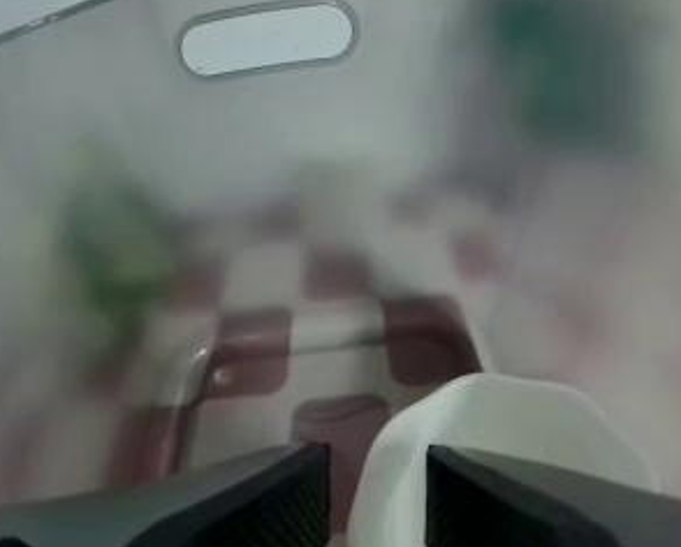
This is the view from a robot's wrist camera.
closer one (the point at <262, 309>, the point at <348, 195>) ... The point at <348, 195>.
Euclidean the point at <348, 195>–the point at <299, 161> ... 1.4 inches.
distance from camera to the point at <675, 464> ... 5.8 inches.
